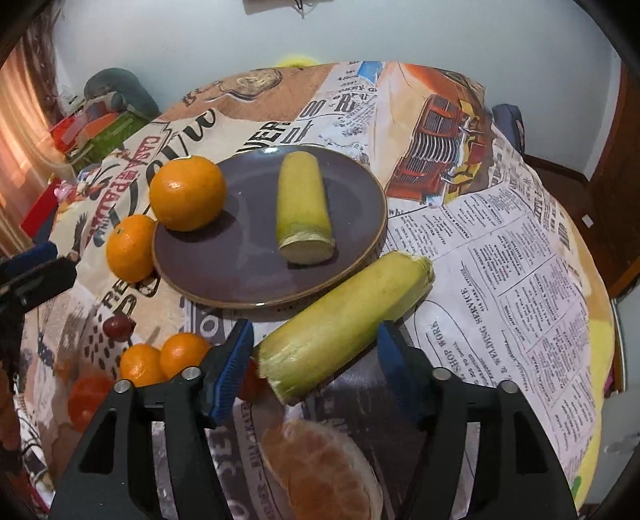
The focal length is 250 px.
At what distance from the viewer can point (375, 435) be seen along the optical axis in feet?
0.344

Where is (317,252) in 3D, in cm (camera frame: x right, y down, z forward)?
(0.3, -0.8, 14.8)

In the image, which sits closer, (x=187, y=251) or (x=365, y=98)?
(x=187, y=251)

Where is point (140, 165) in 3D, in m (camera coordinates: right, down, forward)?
(-0.279, -0.161, 0.306)

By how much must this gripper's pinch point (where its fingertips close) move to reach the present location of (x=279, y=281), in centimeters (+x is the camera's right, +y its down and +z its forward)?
(-2.2, -2.6, 2.4)

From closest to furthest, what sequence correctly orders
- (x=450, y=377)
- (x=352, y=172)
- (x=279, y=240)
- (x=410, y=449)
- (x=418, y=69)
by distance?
(x=450, y=377) < (x=410, y=449) < (x=279, y=240) < (x=352, y=172) < (x=418, y=69)

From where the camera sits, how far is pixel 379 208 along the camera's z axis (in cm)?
17.7

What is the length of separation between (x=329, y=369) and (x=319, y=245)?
0.069 meters

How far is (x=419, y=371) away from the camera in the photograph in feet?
0.246

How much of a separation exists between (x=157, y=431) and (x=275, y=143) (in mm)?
324

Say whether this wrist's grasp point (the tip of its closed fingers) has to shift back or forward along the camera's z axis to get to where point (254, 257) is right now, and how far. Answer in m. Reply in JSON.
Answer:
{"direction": "forward", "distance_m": 0.046}

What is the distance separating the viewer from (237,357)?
89 millimetres

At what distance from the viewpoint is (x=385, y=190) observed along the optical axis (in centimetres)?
20.5

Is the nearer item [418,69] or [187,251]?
[187,251]

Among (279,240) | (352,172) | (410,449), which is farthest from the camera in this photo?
(352,172)

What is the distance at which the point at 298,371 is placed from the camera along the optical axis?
10.6 centimetres

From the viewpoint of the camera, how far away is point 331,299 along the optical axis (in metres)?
0.126

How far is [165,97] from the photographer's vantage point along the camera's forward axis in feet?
3.368

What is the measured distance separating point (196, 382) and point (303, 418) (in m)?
0.072

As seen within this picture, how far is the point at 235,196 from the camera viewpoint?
22.1 cm

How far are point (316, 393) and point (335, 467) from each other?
0.045m

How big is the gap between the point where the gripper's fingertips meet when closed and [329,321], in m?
0.017

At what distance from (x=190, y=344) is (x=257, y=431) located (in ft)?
0.199

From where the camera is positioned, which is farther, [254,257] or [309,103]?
[309,103]

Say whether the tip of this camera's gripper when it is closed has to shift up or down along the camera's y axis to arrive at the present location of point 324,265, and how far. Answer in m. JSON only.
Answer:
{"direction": "up", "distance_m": 0.036}

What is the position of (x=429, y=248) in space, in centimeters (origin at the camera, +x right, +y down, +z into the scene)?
(8.4, -1.2, 16.3)

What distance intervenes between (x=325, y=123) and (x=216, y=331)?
0.930ft
